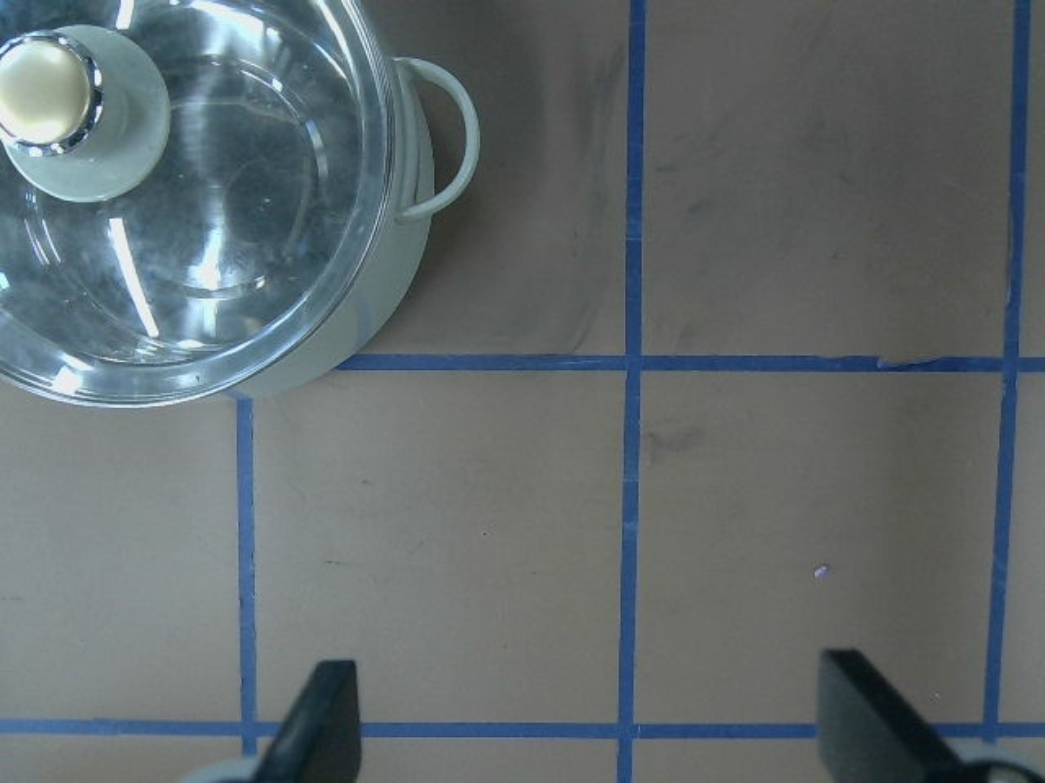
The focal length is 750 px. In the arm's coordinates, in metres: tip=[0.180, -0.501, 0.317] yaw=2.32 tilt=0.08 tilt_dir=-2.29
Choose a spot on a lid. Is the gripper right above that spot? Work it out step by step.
Lid: at (160, 292)
Going straight down, the gripper lands at: (551, 475)
Gap right in the image ≈ -0.210 m
Gap up in the image ≈ 0.112 m
Image right, in the arm's axes = (cos(yaw), sin(yaw)) = (cos(2.32), sin(2.32)) = (-0.681, 0.732)
Image up, in the arm's axes = (-sin(yaw), cos(yaw)) = (-0.732, -0.681)
Move = gap right * image right + gap up * image up = -0.210 * (-0.681, 0.732) + 0.112 * (-0.732, -0.681) = (0.061, -0.230) m
Target = tip + move = (0.180, -0.501) + (0.061, -0.230) = (0.241, -0.731) m
Distance to move = sqrt(0.061^2 + (-0.230)^2) = 0.238 m
Lined up (within 0.02 m)? 0.238 >= 0.02, so no
